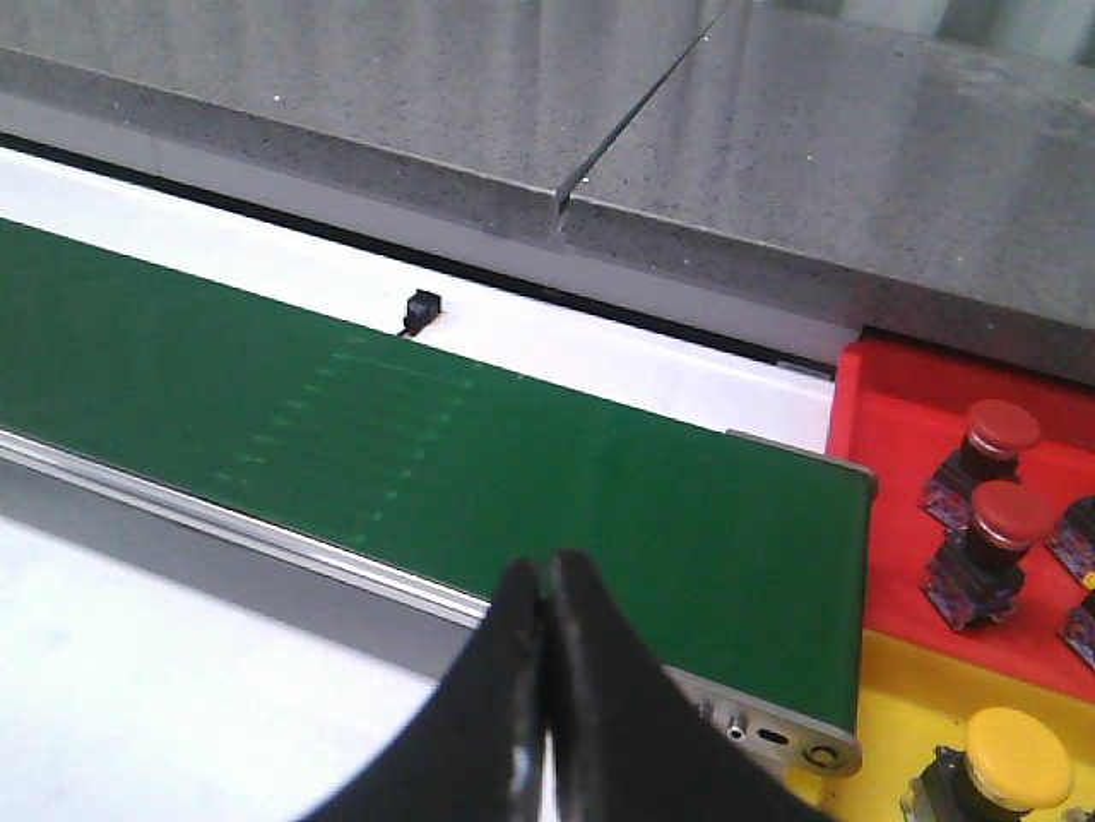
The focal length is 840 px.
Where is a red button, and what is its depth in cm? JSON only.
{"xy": [1005, 427], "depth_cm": 45.4}
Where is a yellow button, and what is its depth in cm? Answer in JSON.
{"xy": [1017, 761], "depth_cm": 30.7}
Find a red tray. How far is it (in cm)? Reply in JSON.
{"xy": [902, 394], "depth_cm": 58.5}
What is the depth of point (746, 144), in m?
0.685
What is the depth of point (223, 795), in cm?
35.5
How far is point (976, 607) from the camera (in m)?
0.426
